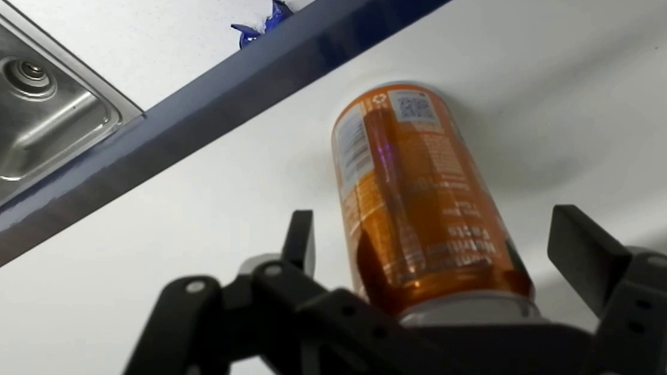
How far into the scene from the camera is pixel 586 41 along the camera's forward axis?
0.180m

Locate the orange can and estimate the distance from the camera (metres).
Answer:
(418, 185), 0.145 metres

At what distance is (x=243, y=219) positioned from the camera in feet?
0.745

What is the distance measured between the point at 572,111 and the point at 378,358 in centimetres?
17.7

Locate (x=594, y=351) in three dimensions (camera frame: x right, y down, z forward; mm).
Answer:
(46, 29, 76)

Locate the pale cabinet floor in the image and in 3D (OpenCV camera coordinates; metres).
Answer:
(201,216), at (-0.066, 0.014, 0.223)

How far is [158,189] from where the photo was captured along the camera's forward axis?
0.209 m

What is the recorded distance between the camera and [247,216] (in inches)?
8.89

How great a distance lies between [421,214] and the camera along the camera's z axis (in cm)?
13.7

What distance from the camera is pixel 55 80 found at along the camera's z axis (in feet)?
3.005

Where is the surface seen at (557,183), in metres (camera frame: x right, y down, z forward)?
(0.122, -0.002, 0.237)

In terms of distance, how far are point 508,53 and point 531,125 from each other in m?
0.045

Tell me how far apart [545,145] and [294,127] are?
127 mm

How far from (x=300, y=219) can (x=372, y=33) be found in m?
0.079

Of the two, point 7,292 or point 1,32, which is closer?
point 7,292

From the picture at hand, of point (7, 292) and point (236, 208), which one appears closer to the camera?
point (236, 208)

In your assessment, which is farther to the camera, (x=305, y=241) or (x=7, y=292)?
(x=7, y=292)

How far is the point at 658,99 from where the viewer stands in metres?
0.205

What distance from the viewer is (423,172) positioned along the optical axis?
149mm
